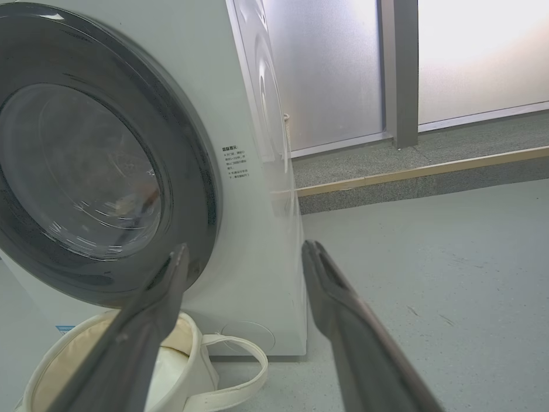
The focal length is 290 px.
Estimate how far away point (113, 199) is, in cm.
54.7
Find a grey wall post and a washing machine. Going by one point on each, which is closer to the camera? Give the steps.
Grey wall post: at (393, 69), depth ≈ 107.2 cm
Washing machine: at (91, 112), depth ≈ 43.1 cm
Depths: 43.1 < 107.2
Closer to the camera: washing machine
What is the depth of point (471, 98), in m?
1.132
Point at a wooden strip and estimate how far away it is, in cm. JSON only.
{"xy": [546, 150], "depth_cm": 91.2}
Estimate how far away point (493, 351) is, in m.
0.523
